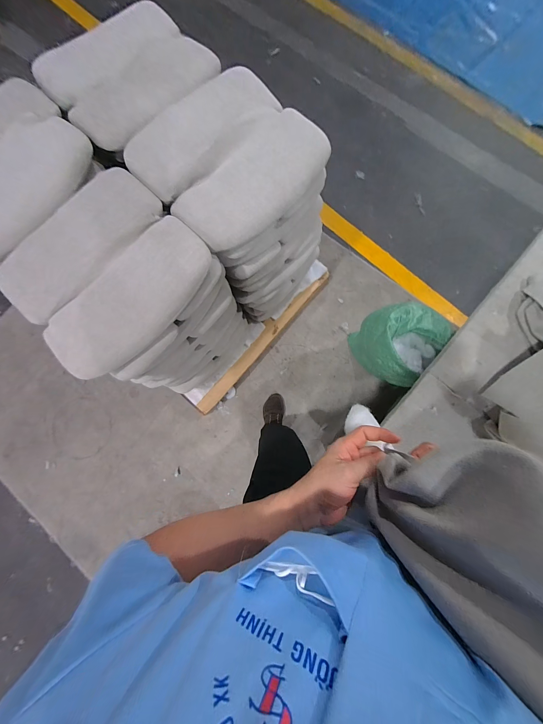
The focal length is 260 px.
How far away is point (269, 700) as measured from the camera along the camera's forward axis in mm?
144

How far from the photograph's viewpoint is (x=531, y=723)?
0.183 m

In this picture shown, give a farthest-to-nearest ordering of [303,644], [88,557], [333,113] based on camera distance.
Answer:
1. [333,113]
2. [88,557]
3. [303,644]

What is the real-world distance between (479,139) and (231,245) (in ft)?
7.022

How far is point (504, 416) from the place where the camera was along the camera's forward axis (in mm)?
496

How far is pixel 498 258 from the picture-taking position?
1.428m

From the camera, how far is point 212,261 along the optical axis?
0.654 meters

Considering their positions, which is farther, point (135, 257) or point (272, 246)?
point (272, 246)

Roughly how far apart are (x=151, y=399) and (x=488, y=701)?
4.800ft

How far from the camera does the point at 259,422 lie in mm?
1330

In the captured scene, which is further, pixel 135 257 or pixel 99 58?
pixel 99 58

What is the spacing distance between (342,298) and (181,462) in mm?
1233

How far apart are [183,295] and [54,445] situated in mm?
1345

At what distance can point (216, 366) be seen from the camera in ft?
3.867

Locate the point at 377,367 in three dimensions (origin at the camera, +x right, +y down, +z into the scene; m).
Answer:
(0.355, 0.018, 0.864)

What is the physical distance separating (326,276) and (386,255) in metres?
0.457

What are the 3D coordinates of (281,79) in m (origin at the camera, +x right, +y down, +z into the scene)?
(0.071, -2.021, 1.852)

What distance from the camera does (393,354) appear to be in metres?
0.763

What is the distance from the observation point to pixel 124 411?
139.2 cm

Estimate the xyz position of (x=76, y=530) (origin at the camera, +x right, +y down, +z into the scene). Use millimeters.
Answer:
(-946, 814, 1253)

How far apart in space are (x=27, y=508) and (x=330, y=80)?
127.37 inches

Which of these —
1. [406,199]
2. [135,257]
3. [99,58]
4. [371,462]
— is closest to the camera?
[371,462]

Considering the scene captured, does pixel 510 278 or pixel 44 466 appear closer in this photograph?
pixel 510 278
